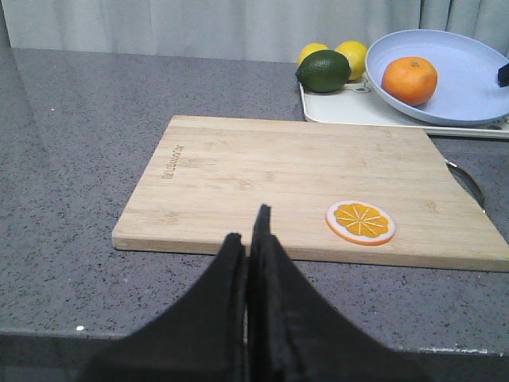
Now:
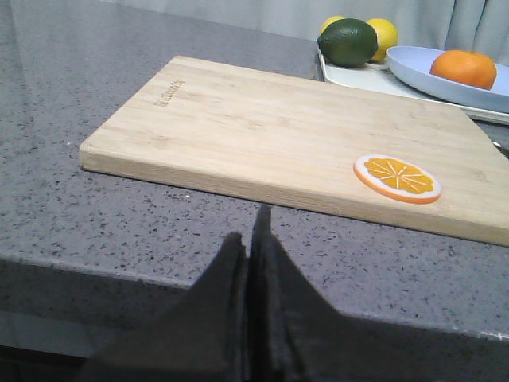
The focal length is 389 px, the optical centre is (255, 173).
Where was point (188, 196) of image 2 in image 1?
[198, 262]
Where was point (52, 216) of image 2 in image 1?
[102, 296]
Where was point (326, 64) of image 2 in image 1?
[306, 94]
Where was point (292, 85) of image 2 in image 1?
[275, 131]
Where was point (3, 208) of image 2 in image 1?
[66, 295]
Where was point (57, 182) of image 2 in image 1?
[99, 265]
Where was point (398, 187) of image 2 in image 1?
[359, 233]
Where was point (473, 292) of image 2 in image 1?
[417, 315]
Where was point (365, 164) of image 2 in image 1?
[334, 213]
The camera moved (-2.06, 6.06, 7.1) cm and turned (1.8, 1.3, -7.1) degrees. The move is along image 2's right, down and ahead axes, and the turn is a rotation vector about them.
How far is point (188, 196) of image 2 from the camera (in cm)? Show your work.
Match in image 1: (198, 262)
Lens distortion: small
Corrected for the turn = (198, 262) rotated by (-1.8, -1.3, 7.1) degrees = (177, 267)
Parallax in y = 267 - 196 = 71 px
Pixels from centre = 267 - 173 = 94 px
Depth = (focal length × move down - pixels from centre × move ahead) / parallax = (389 × 6.06 - 94 × 7.1) / 71 = (2357.34 - 667.4) / 71 = 1689.94 / 71 = 23.8 cm
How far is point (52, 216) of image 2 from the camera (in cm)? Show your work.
Match in image 1: (102, 296)
Lens distortion: small
Corrected for the turn = (102, 296) rotated by (-1.8, -1.3, 7.1) degrees = (75, 290)
Parallax in y = 290 - 216 = 74 px
Pixels from centre = 290 - 173 = 117 px
Depth = (focal length × move down - pixels from centre × move ahead) / parallax = (389 × 6.06 - 117 × 7.1) / 74 = (2357.34 - 830.7) / 74 = 1526.64 / 74 = 20.6 cm
